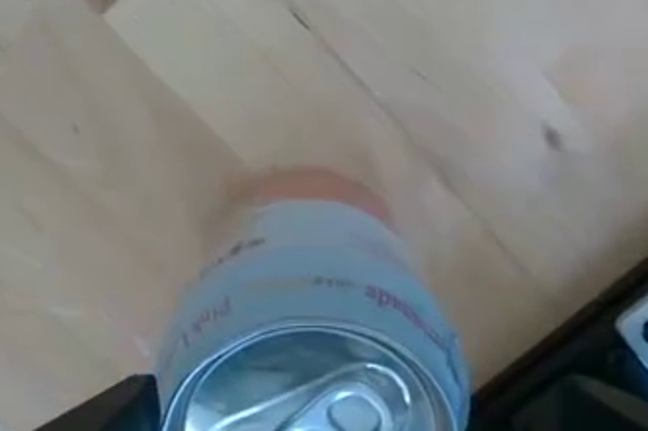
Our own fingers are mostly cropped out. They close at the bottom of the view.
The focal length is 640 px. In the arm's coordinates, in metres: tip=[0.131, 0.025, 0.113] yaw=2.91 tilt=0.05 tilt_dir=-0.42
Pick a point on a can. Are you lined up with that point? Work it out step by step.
Can: pixel (315, 379)
Where the gripper would land: (367, 382)
Gap right in the image: about -0.009 m
Gap up in the image: about 0.001 m
Image right, in the arm's axes = (cos(yaw), sin(yaw)) = (cos(2.91), sin(2.91)) = (-0.973, 0.230)
Image up, in the arm's axes = (-sin(yaw), cos(yaw)) = (-0.230, -0.973)
Move = gap right * image right + gap up * image up = -0.009 * (-0.973, 0.230) + 0.001 * (-0.230, -0.973) = (0.009, -0.003) m
Target = tip + move = (0.131, 0.025) + (0.009, -0.003) = (0.140, 0.022) m
Length of the move = sqrt(0.009^2 + (-0.003)^2) = 0.009 m
Lined up (within 0.02 m)? 0.009 < 0.02, so yes
